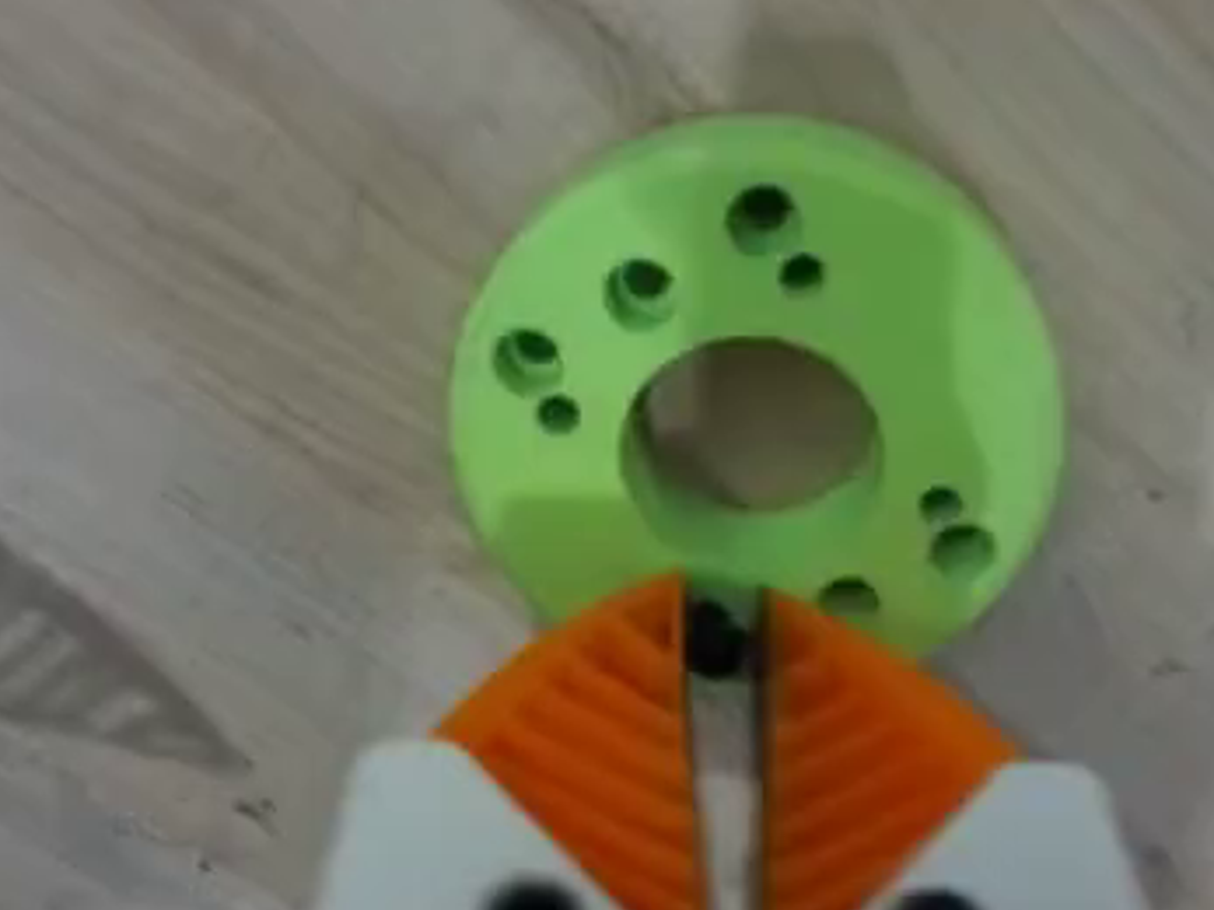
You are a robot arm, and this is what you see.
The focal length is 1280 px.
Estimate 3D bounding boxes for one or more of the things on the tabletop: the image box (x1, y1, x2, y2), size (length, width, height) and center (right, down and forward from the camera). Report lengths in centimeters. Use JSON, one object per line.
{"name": "green ring disc", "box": [451, 116, 1067, 654], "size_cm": [8.5, 6.7, 2.7], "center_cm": [2.2, -1.2, 18.2]}

